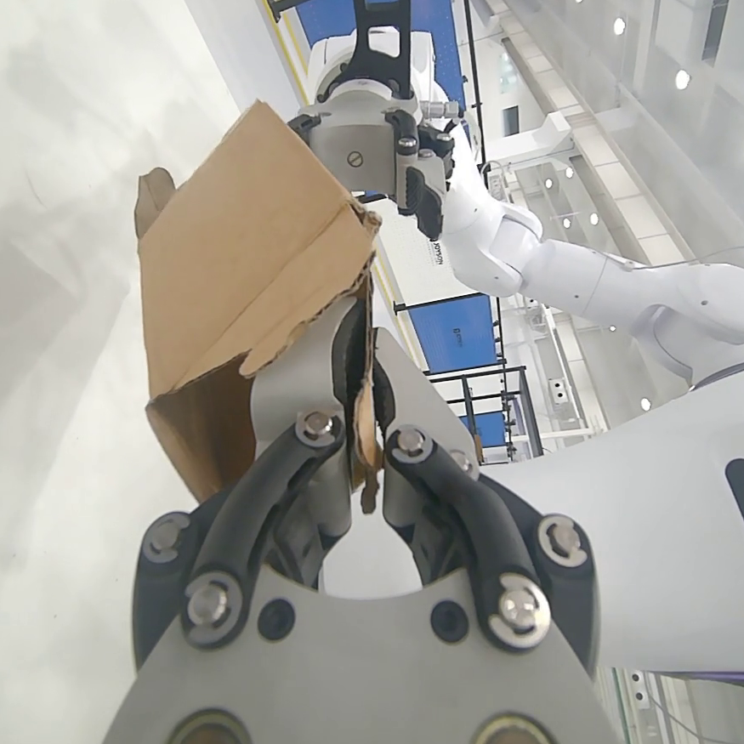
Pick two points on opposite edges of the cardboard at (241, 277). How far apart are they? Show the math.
Actual span ~ 7.5 cm
Endpoints: (148, 369), (337, 183)
Span in the image = sqrt((337 - 148)**2 + (369 - 183)**2) = 265 px
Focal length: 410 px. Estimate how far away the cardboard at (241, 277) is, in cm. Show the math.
Distance from the camera = focal length * actual span / span in the image = 410 * 7.5 / 265 = 11.6 cm
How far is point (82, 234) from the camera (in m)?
0.271
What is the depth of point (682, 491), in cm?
34.5
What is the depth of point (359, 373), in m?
0.117
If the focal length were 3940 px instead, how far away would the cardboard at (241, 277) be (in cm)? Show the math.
Distance from the camera = focal length * actual span / span in the image = 3940 * 7.5 / 265 = 111.5 cm
